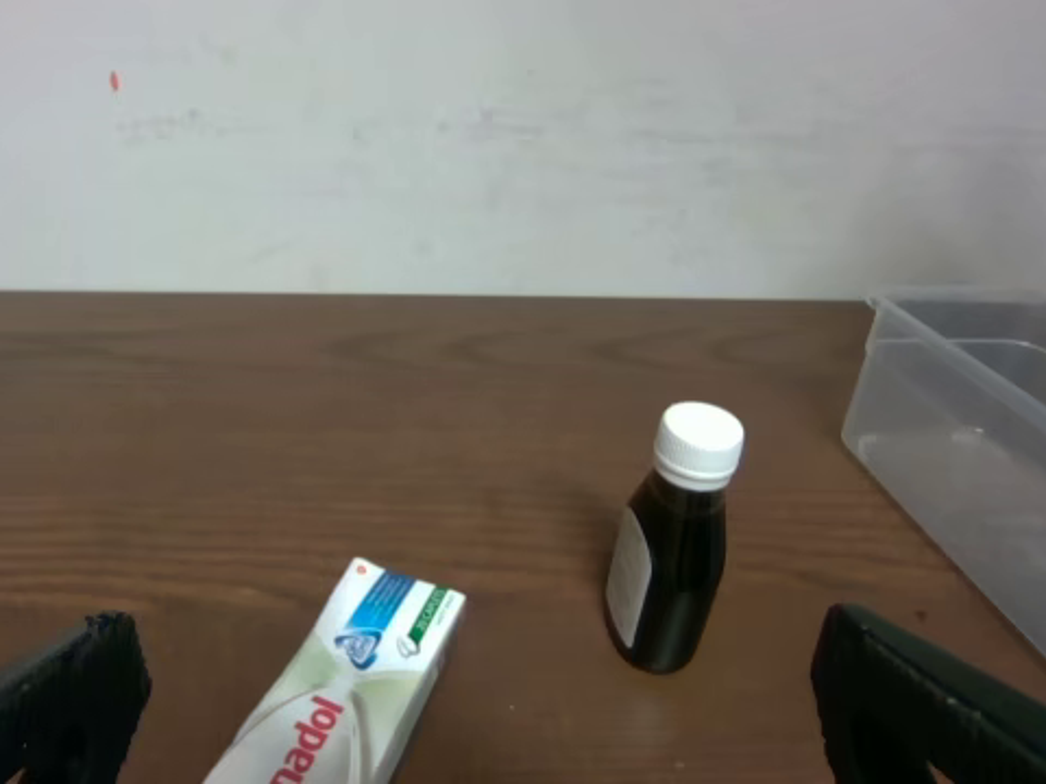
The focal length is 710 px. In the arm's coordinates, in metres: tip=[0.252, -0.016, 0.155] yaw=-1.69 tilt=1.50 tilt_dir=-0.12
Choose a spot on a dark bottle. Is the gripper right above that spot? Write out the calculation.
Dark bottle: at (667, 556)
Going straight down, the gripper lands: below the image
Gap right in the image ≈ 0.084 m
Gap up in the image ≈ 0.134 m
Image right, in the arm's axes = (cos(yaw), sin(yaw)) = (cos(-1.69), sin(-1.69)) = (-0.119, -0.993)
Image up, in the arm's axes = (-sin(yaw), cos(yaw)) = (0.993, -0.119)
Move = gap right × image right + gap up × image up = 0.084 × (-0.119, -0.993) + 0.134 × (0.993, -0.119) = (0.123, -0.099) m
Target = tip + move = (0.252, -0.016) + (0.123, -0.099) = (0.375, -0.115) m
Distance to move = √(0.123² + (-0.099)²) = 0.158 m
Lined up (within 0.02 m)? 0.158 ≥ 0.02, so no
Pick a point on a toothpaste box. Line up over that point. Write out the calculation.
Toothpaste box: at (330, 726)
Going straight down, the gripper lands: below the image
Gap right in the image ≈ -0.035 m
Gap up in the image ≈ 0.080 m
Image right, in the arm's axes = (cos(yaw), sin(yaw)) = (cos(-1.69), sin(-1.69)) = (-0.119, -0.993)
Image up, in the arm's axes = (-sin(yaw), cos(yaw)) = (0.993, -0.119)
Move = gap right × image right + gap up × image up = -0.035 × (-0.119, -0.993) + 0.080 × (0.993, -0.119) = (0.084, 0.025) m
Target = tip + move = (0.252, -0.016) + (0.084, 0.025) = (0.336, 0.009) m
Distance to move = √(0.084² + 0.025²) = 0.088 m
Lined up before the move (within 0.02 m)? 0.088 ≥ 0.02, so no
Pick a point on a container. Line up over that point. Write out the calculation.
Container: at (996, 434)
Going straight down, the gripper lands: below the image
Gap right in the image ≈ 0.250 m
Gap up in the image ≈ 0.205 m
Image right, in the arm's axes = (cos(yaw), sin(yaw)) = (cos(-1.69), sin(-1.69)) = (-0.119, -0.993)
Image up, in the arm's axes = (-sin(yaw), cos(yaw)) = (0.993, -0.119)
Move = gap right × image right + gap up × image up = 0.250 × (-0.119, -0.993) + 0.205 × (0.993, -0.119) = (0.174, -0.273) m
Target = tip + move = (0.252, -0.016) + (0.174, -0.273) = (0.426, -0.289) m
Distance to move = √(0.174² + (-0.273)²) = 0.324 m
Lined up before the move (within 0.02 m)? 0.324 ≥ 0.02, so no
